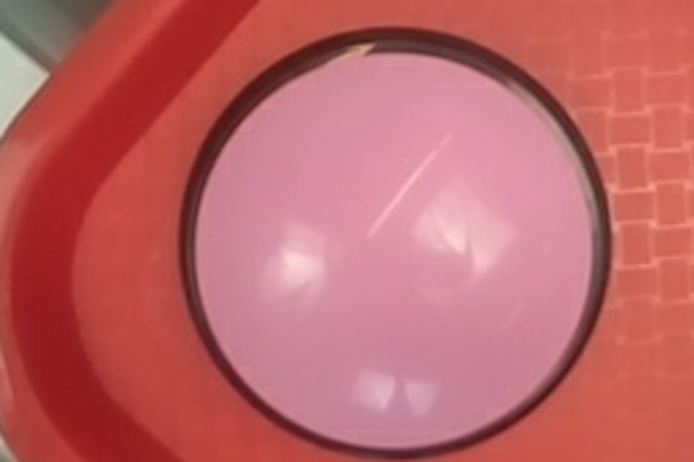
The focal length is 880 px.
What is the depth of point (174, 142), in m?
0.182
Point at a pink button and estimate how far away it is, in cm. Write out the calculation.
Pixel: (396, 244)
Endpoints: (246, 92), (546, 393)
Size in the image = sqrt((546 - 246)^2 + (393 - 92)^2) = 425 px
True size: about 7.5 cm
Depth = focal length * true size / size in the image = 880 * 7.5 / 425 = 15.5 cm
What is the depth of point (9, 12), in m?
0.181
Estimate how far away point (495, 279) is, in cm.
15.3
